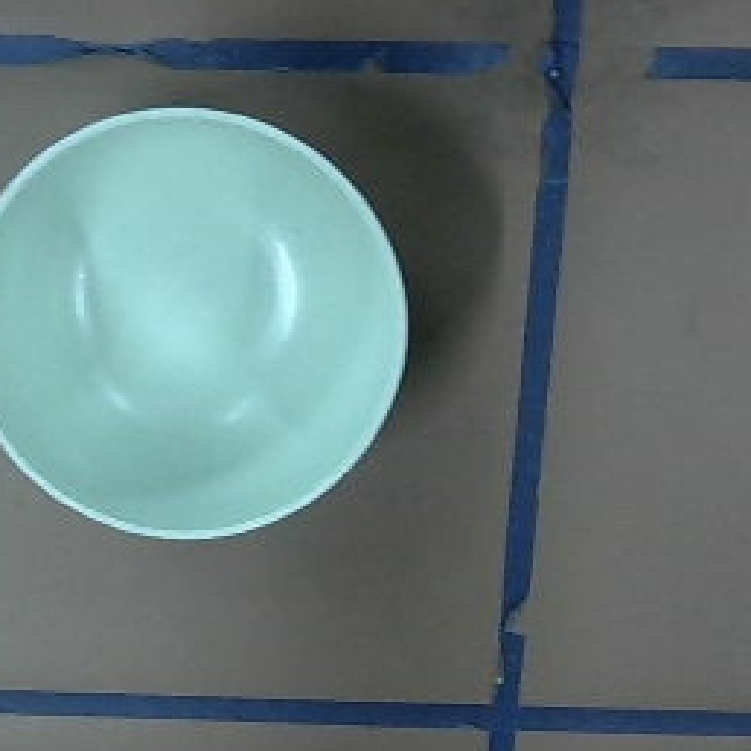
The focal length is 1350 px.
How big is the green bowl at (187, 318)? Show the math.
Physical size ≈ 13.4 cm
Edge pixels: (27, 167), (340, 480)
Size in the image = √((340 − 27)² + (480 − 167)²) = 443 px
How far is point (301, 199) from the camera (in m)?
0.42
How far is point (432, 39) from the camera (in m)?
0.43
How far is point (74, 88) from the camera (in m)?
0.44
